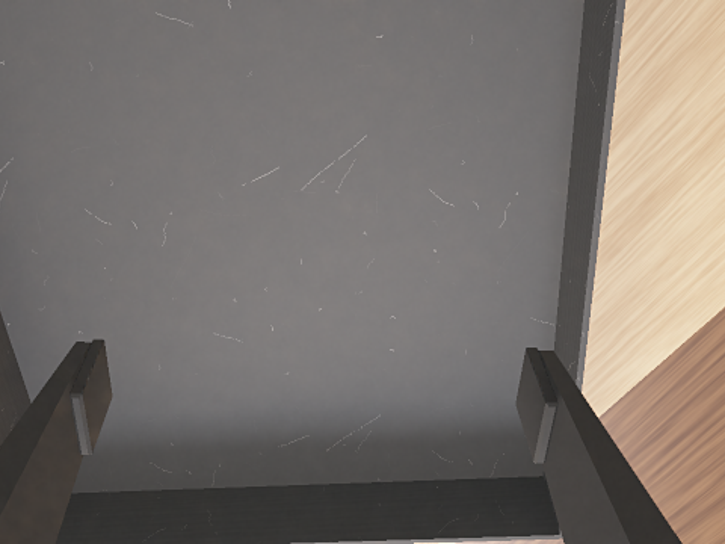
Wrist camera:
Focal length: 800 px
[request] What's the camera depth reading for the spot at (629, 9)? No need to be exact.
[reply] Looks like 23 cm.
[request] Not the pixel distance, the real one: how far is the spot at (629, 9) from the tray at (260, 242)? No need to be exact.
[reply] The distance is about 13 cm.
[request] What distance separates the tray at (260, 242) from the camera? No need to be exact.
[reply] It's roughly 27 cm from the lens.
